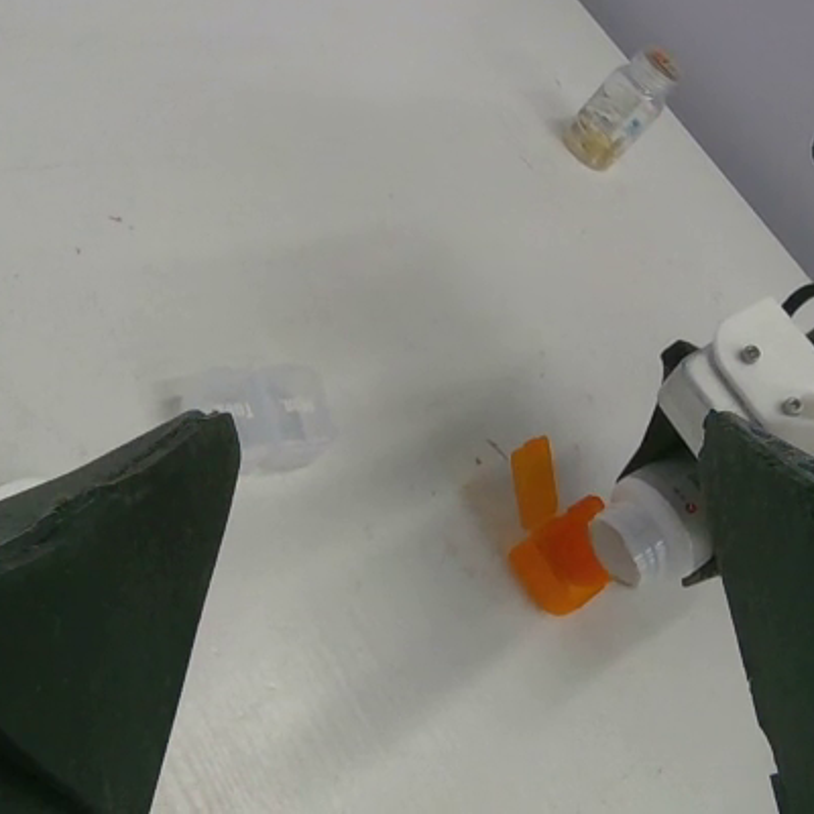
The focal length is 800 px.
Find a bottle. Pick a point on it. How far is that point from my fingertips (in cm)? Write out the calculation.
Where the fingertips would meet: pixel (463, 430), depth ≈ 14.9 cm
Bottle: pixel (627, 102), depth ≈ 61.4 cm
Ahead = object depth - fingertip depth = 61.4 - 14.9 = 46.5 cm
Right of the fingertips ≈ 12.7 cm
Down from the fingertips ≈ -19.6 cm
Distance = √(ahead² + right² + down²) = √(46.5² + 12.7² + (-19.6)²) = 52.0 cm
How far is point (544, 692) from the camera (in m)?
0.35
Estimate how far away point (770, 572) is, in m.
0.11
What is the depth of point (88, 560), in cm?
9.4
